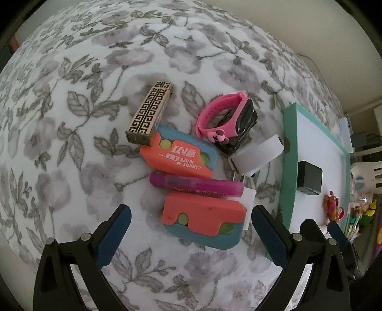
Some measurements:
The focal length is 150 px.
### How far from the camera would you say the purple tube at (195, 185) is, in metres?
0.119

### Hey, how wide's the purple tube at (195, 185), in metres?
0.013

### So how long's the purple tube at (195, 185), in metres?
0.081

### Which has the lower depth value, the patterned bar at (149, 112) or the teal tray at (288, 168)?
patterned bar

